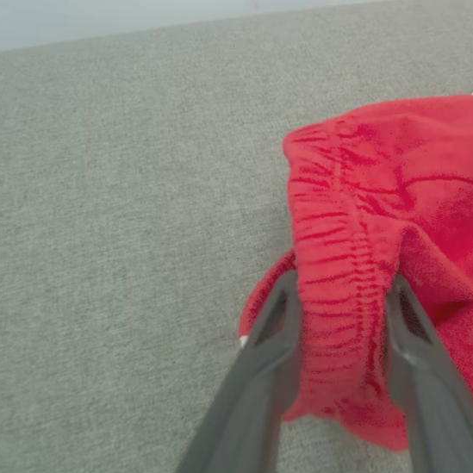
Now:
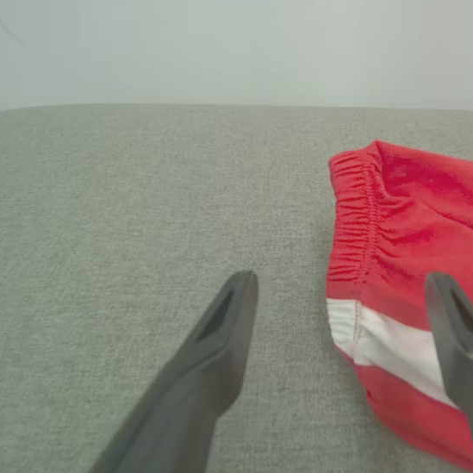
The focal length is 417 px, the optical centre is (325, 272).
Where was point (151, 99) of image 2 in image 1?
out of view
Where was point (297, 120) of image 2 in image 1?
[118, 65]
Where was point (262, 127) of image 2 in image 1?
[71, 84]
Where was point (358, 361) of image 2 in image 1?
moved
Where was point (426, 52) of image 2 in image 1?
out of view
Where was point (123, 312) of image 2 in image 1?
out of view
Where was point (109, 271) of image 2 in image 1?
out of view
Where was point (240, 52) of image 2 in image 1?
out of view
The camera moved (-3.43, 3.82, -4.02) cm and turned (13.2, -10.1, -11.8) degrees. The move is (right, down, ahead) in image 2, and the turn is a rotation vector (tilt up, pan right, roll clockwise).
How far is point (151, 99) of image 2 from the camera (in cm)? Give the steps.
Same point in image 1: out of view, so can't triangulate
Depth by eye ~ 53.0 cm
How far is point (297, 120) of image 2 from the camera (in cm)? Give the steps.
Same point in image 1: (118, 65)
Lens distortion: too large to triangulate
Depth by eye ~ 32.8 cm
